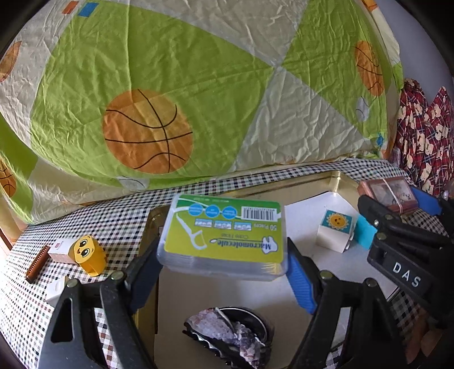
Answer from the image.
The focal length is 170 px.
Q1. Would the centre of the photo get closer to the gold tray at (x=338, y=180) if the gold tray at (x=338, y=180) were nudged slightly leftward?
A1. yes

Q2. Sweeping the yellow face block at (x=88, y=255) farther from the white sun block at (x=336, y=230): fingers go on which side of the yellow face block at (x=88, y=255), right or left, in the camera view?
A2. right

Q3. Imagine looking back at the camera from the far side of the scene. Would the yellow face block at (x=88, y=255) be on your right or left compared to the white sun block at (x=336, y=230)?
A3. right

Q4. If someone blew on the gold tray at (x=338, y=180) from the side facing away from the middle of the photo, which way would it drift in the image, left or right?
A4. left

